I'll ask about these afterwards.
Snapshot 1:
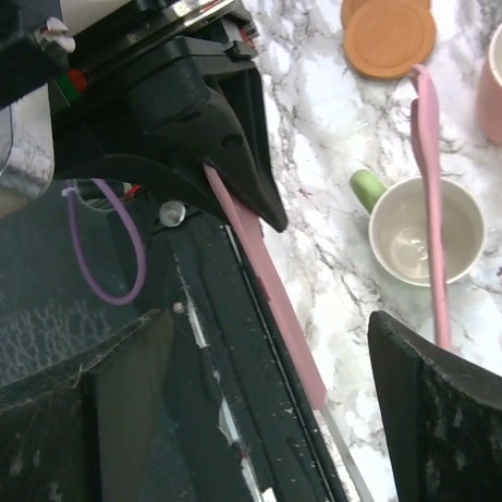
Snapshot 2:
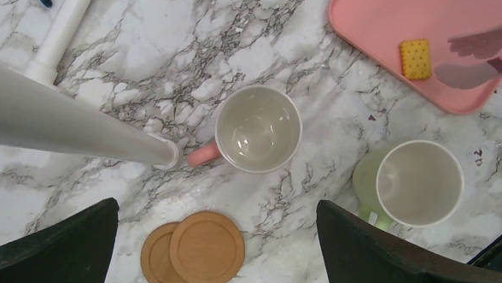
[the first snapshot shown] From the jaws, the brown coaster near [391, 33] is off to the right as seen in the photo.
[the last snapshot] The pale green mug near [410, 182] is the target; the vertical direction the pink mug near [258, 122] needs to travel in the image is down.
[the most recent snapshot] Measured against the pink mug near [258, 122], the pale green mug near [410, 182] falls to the right in the image.
